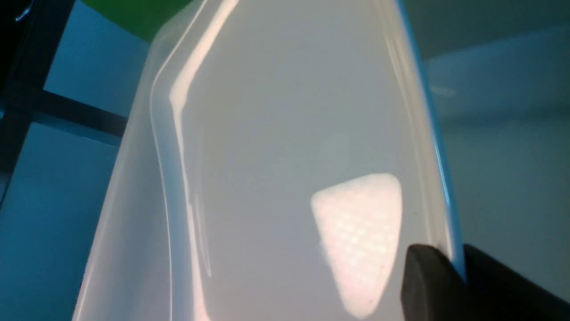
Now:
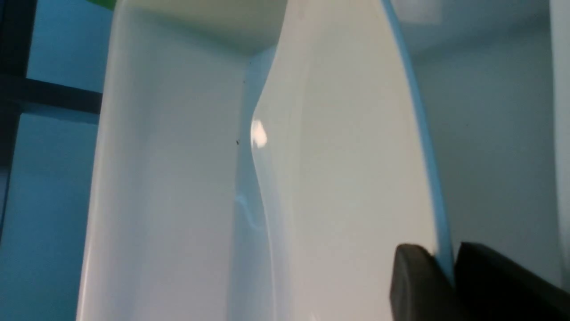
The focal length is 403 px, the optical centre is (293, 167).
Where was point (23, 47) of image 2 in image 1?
[45, 60]
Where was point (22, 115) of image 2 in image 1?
[32, 124]
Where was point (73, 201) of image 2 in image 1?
[65, 215]
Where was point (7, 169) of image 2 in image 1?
[8, 173]
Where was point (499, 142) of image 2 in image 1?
[507, 218]
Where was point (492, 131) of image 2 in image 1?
[502, 207]
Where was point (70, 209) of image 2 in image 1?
[60, 223]
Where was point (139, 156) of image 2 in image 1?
[151, 182]
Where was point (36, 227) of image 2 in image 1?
[23, 237]
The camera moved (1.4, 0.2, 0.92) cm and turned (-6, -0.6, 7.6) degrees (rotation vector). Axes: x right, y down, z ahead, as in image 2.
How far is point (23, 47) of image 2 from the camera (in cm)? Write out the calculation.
Same point in image 1: (45, 60)
Lens distortion: small
Without the rotation = (45, 60) rotated by (6, 0.6, -7.6) degrees = (29, 49)
Disparity in x = 29 - 23 = 6 px, too small to triangulate
Depth by eye ≈ 130.9 cm
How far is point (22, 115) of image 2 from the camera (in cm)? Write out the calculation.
Same point in image 1: (32, 124)
Lens distortion: small
Without the rotation = (32, 124) rotated by (6, 0.6, -7.6) degrees = (29, 116)
Disparity in x = 29 - 22 = 7 px, too small to triangulate
Depth by eye ≈ 132.4 cm
